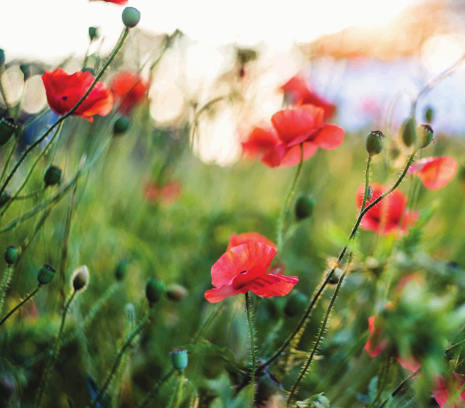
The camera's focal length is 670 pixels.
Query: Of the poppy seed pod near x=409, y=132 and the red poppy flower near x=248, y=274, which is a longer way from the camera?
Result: the poppy seed pod
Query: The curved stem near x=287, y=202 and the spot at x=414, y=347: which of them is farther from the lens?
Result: the curved stem near x=287, y=202
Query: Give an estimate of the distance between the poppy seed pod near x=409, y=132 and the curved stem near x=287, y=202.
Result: 0.110 meters
